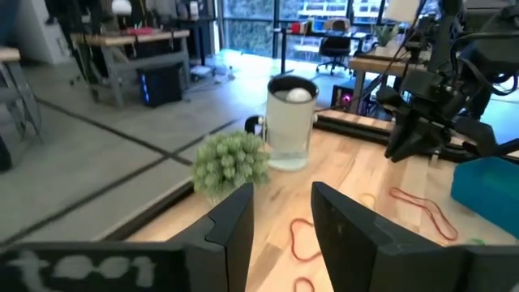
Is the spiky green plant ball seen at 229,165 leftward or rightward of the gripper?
left
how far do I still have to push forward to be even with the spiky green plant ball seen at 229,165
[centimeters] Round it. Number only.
29
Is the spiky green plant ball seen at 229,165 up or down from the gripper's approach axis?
down
